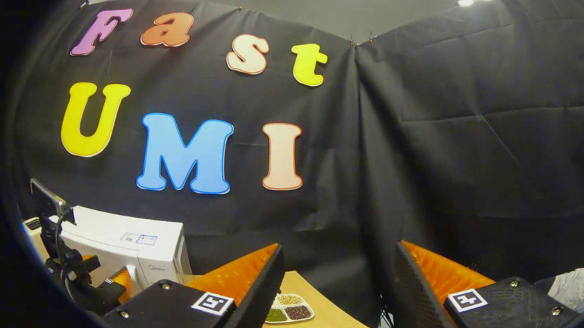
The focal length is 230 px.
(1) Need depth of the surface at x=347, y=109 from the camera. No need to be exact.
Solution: 973mm
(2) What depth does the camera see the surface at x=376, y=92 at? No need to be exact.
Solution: 896mm
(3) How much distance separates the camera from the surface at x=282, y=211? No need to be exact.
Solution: 854mm
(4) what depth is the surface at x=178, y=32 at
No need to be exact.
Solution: 700mm
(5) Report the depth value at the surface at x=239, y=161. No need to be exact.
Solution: 813mm
